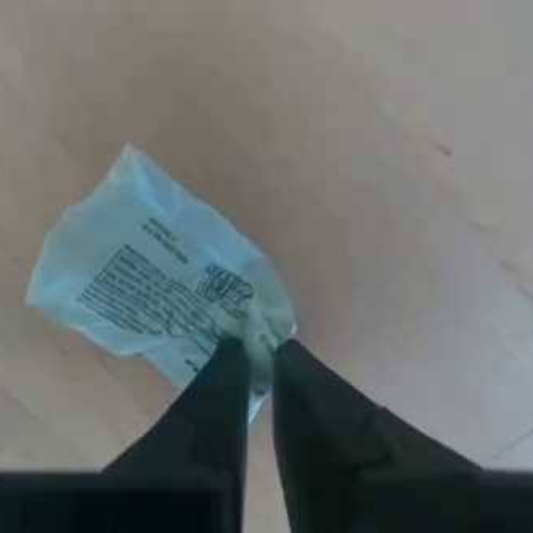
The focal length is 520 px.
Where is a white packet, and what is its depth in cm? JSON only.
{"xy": [153, 278], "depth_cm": 9.4}
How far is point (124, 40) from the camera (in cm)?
8.0
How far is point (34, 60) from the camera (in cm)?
8.0
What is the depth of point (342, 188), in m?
0.089
